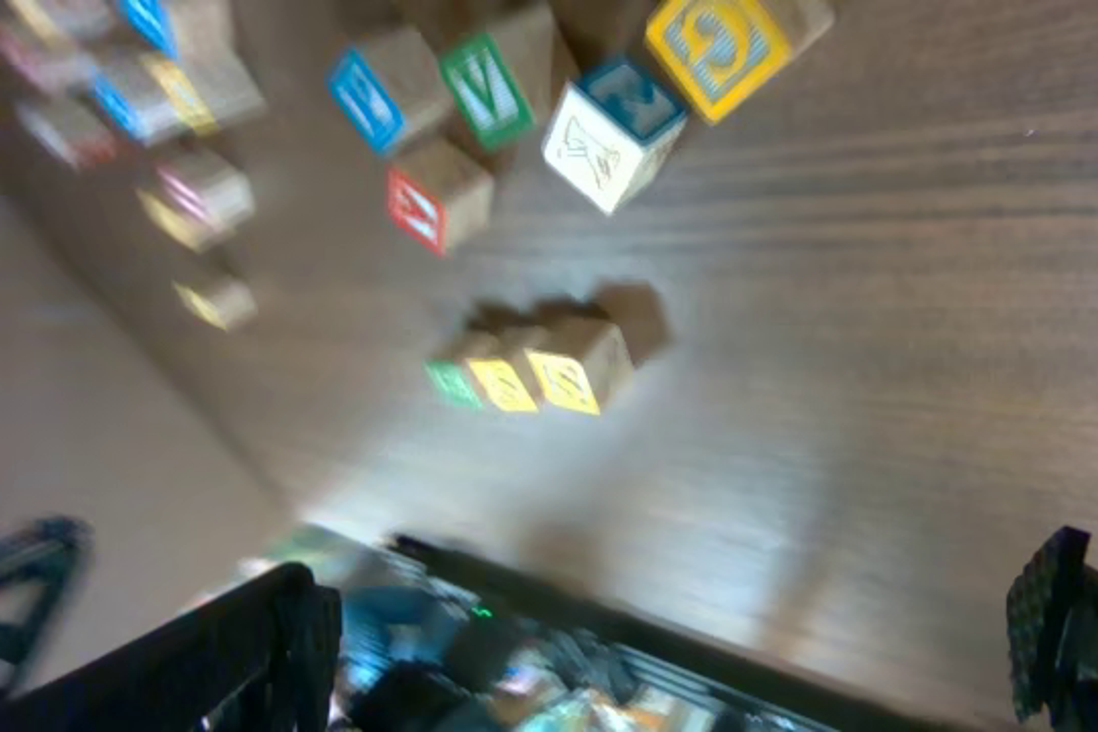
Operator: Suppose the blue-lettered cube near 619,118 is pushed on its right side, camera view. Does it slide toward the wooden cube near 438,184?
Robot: yes
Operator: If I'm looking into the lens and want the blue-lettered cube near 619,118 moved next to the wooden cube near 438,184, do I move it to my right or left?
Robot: right
